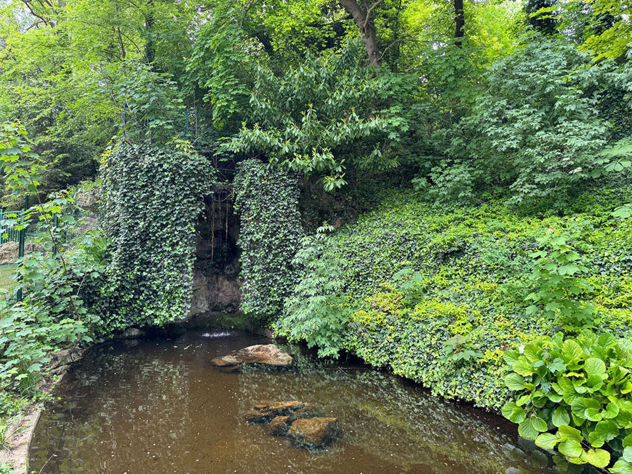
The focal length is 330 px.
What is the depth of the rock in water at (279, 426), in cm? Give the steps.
Endpoints: (268, 425), (290, 425)
Actual size ~ 27.3 cm
Apparent size = 290 - 268 = 22 px
Depth = focal length * actual size / apparent size = 330 * 27.3 / 22 = 409.5 cm
